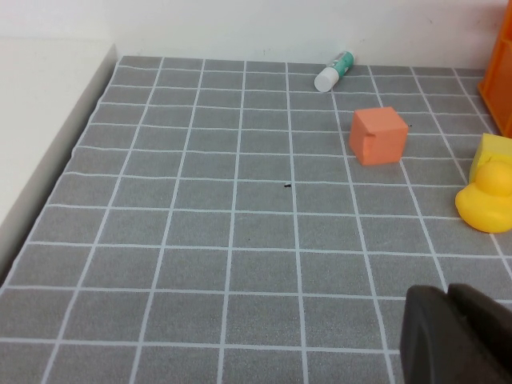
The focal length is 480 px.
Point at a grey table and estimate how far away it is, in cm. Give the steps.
Pixel: (201, 241)
Edges: (38, 220), (460, 220)
Span in the image = 460 - 38 = 422 px
Physical span ≈ 33.8 cm
Distance from the camera = focal length × physical span / span in the image = 480 × 33.8 / 422 = 38.4 cm
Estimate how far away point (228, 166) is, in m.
0.45
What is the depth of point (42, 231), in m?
0.38
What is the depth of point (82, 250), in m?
0.36
